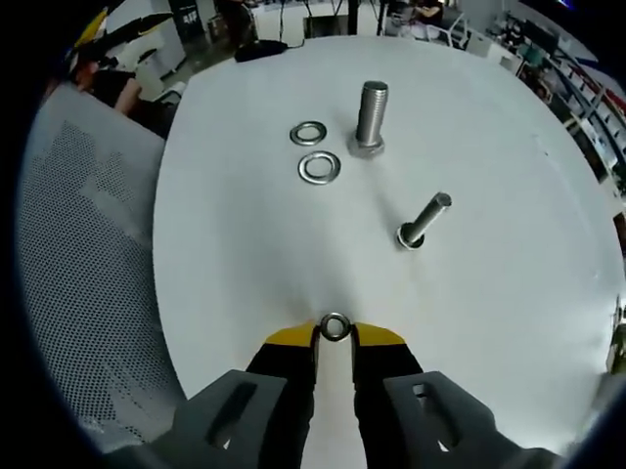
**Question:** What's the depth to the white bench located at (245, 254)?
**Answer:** 5.7 inches

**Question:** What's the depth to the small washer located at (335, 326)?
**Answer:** 4.9 inches

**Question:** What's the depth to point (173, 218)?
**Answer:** 6.2 inches

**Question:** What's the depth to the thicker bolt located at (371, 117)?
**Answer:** 5.3 inches

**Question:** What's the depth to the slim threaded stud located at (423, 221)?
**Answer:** 4.2 inches

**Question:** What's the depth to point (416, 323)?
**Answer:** 4.8 inches

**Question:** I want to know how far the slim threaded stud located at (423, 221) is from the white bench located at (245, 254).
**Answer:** 4.8 inches

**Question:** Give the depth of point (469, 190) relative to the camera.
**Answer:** 6.3 inches

